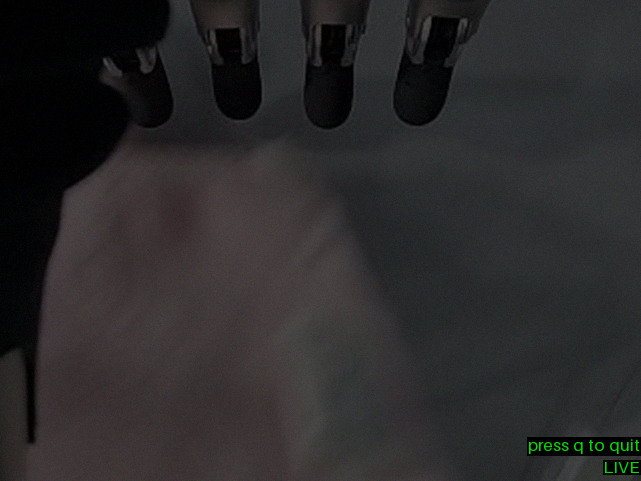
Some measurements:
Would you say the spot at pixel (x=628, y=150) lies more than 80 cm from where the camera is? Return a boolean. false
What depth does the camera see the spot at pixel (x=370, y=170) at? about 27.0 cm
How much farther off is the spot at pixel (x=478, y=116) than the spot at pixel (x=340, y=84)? about 10.6 cm
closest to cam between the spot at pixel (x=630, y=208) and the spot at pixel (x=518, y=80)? the spot at pixel (x=518, y=80)
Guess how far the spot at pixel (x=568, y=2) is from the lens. about 26.6 cm
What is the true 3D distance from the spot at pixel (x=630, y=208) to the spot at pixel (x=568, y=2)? about 14.9 cm
